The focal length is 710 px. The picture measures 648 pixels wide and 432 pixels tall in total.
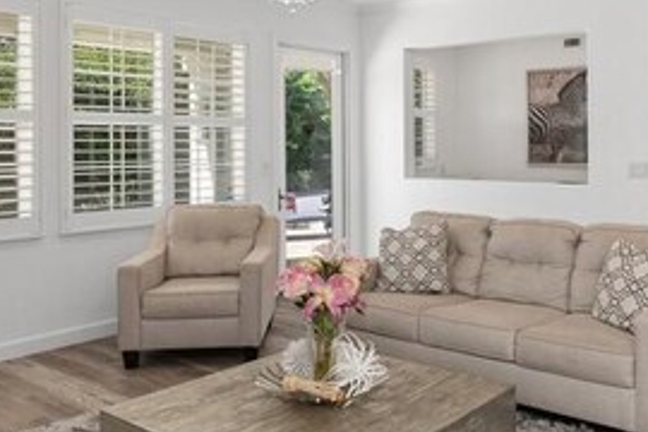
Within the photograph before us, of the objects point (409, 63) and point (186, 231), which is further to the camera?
point (409, 63)

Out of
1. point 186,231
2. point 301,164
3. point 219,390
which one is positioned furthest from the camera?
point 301,164

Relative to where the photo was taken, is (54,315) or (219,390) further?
(54,315)

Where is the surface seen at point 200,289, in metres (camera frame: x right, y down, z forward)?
(-0.74, 0.44, 4.76)

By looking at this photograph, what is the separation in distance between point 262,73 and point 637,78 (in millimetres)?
3149

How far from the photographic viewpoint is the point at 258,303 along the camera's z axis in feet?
15.6

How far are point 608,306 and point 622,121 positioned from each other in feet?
7.76

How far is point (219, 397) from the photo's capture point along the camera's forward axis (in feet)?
9.82

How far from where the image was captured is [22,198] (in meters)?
5.09

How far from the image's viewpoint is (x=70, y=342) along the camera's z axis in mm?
5364

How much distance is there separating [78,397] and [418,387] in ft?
7.23

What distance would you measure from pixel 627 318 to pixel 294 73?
6.36 meters

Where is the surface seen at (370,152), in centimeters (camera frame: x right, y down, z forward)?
(51, -66, 717)

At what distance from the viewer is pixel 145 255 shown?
4996 millimetres

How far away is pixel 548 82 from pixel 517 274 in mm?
3827

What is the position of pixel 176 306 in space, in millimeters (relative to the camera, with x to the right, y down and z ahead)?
(-871, 537, 4699)

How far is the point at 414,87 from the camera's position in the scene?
700cm

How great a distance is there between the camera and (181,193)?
5.87 metres

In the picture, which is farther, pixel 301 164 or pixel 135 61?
pixel 301 164

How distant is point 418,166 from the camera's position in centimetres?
734

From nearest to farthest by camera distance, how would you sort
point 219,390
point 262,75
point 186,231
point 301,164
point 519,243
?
1. point 219,390
2. point 519,243
3. point 186,231
4. point 262,75
5. point 301,164

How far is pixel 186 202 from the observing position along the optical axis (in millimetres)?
5921

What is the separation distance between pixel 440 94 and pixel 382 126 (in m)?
1.10
